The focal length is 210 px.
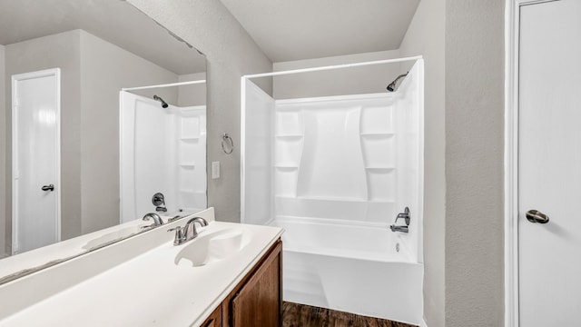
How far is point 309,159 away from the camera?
2.71m

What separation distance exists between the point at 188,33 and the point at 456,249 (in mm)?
2031

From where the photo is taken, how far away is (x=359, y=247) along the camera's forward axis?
2420 mm

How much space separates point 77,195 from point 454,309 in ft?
6.21

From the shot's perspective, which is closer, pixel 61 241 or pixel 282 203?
pixel 61 241

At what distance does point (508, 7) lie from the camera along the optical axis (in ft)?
3.63

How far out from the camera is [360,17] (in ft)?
6.15

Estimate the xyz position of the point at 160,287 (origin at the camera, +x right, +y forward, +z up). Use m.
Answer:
(-0.41, 0.67, -0.39)

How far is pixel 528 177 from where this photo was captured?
1113 mm

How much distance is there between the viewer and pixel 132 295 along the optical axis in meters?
0.63

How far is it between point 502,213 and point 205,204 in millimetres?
1747

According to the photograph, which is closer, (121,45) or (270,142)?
(121,45)

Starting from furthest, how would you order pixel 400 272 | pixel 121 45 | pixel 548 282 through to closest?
pixel 400 272 > pixel 548 282 > pixel 121 45

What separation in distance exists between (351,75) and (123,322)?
281 cm

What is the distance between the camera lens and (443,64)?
3.94ft

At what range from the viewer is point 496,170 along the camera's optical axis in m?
1.16

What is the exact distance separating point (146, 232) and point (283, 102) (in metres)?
2.06

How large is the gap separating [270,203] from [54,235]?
193 cm

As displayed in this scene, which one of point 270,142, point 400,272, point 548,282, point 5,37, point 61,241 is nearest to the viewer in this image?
point 5,37

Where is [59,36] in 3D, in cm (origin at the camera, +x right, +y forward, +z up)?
(-79, 72, 43)

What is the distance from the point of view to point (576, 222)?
105 centimetres

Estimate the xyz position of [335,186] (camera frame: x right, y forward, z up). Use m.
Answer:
(0.56, 2.64, -0.29)
